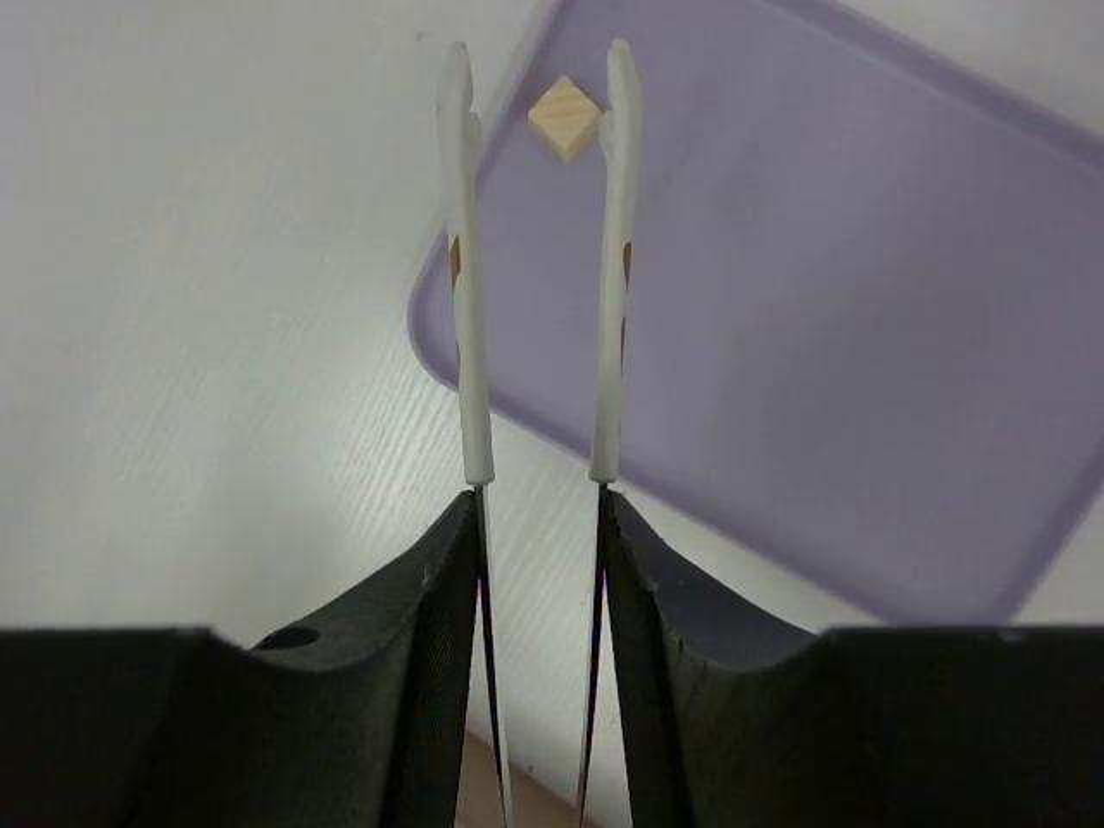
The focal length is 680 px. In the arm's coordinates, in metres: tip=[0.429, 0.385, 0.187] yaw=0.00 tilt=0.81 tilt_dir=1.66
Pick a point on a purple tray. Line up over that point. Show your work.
Purple tray: pixel (865, 361)
Where the gripper would land: (577, 440)
Offset right in the image ≈ 0.127 m
Offset up in the image ≈ 0.035 m
Image right, in the arm's axes = (cos(yaw), sin(yaw)) = (cos(0.00), sin(0.00)) = (1.000, 0.000)
Image up, in the arm's axes = (-sin(yaw), cos(yaw)) = (0.000, 1.000)
Move = offset right × image right + offset up × image up = 0.127 × (1.000, 0.000) + 0.035 × (0.000, 1.000) = (0.127, 0.035) m
New position = tip + move = (0.429, 0.385) + (0.127, 0.035) = (0.556, 0.420) m
Distance to move = √(0.127² + 0.035²) = 0.132 m
Lined up before moving (within 0.02 m)? 0.132 ≥ 0.02, so no
